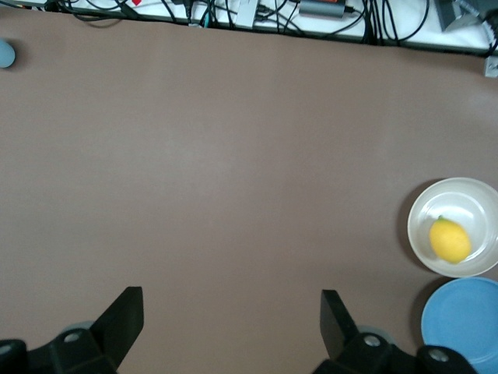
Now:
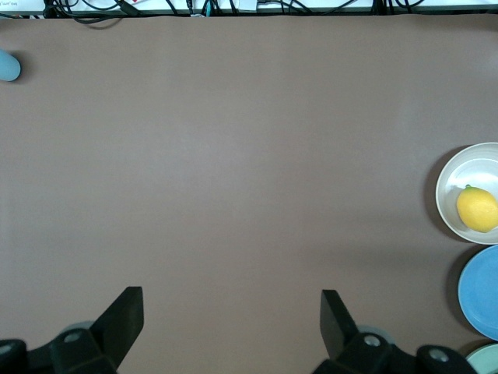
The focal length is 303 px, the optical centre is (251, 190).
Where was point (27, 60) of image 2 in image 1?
[23, 50]
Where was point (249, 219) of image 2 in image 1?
[224, 229]
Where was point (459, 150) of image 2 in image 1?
[434, 182]
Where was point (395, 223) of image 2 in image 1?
[367, 247]
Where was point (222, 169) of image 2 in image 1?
[202, 177]
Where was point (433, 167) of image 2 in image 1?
[408, 196]
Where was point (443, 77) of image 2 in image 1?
[424, 110]
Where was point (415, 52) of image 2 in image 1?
[400, 84]
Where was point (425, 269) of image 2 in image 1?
[392, 296]
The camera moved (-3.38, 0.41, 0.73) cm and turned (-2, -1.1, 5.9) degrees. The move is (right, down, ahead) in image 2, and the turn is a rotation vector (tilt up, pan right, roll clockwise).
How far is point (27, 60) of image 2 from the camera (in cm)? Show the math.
In image 1: (23, 50)
Lens distortion: small
Without the rotation = (23, 50) rotated by (2, 1.1, -5.9) degrees = (15, 63)
Disparity in x = 15 - 27 = -12 px
Pixels from centre = 15 - 251 = -236 px
Depth = (focal length · move right - pixels from centre · move ahead) / disparity = (303 · (-3.38) - (-236) · 0.73) / (-12) = (-1024.14 - (-172.28)) / (-12) = -851.86 / (-12) = 71.0 cm
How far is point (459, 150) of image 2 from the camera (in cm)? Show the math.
In image 1: (434, 182)
Lens distortion: small
Without the rotation = (434, 182) rotated by (2, 1.1, -5.9) degrees = (440, 152)
Disparity in x = 440 - 459 = -19 px
Pixels from centre = 440 - 251 = 189 px
Depth = (focal length · move right - pixels from centre · move ahead) / disparity = (303 · (-3.38) - 189 · 0.73) / (-19) = (-1024.14 - 137.97) / (-19) = -1162.11 / (-19) = 61.2 cm
